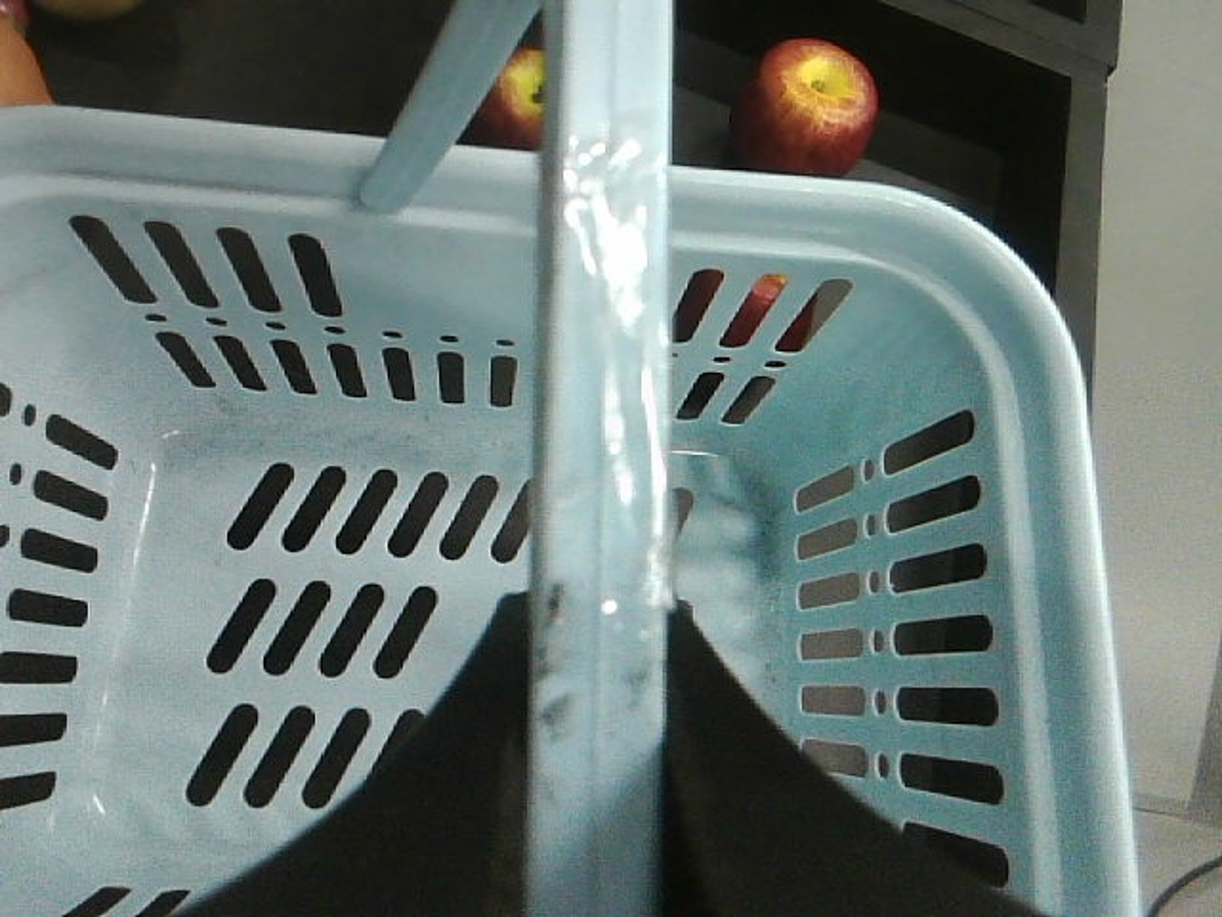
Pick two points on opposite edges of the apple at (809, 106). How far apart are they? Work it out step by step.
Physical size ≈ 7.5 cm
Endpoints: (738, 98), (876, 114)
Apparent size = √((876 - 738)² + (114 - 98)²) = 139 px
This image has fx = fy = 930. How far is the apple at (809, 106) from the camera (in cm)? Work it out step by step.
Depth = focal length · physical size / apparent size = 930 · 7.5 / 139 = 50.2 cm
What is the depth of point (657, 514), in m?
0.092
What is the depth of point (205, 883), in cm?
29.0
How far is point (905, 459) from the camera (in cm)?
26.5
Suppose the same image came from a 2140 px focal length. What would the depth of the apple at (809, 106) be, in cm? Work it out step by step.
Depth = focal length · physical size / apparent size = 2140 · 7.5 / 139 = 115.5 cm
